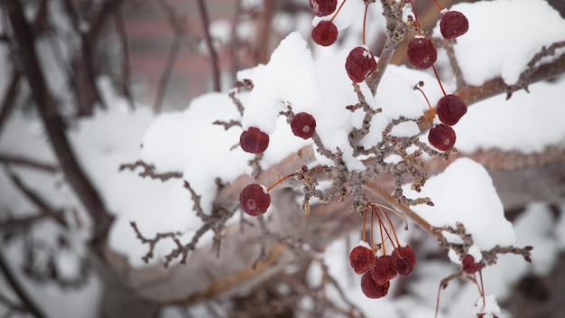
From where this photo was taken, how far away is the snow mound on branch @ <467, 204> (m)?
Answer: 0.284 m
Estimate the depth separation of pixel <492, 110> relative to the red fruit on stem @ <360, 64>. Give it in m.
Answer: 0.114 m
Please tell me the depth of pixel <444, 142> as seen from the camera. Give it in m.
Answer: 0.242 m
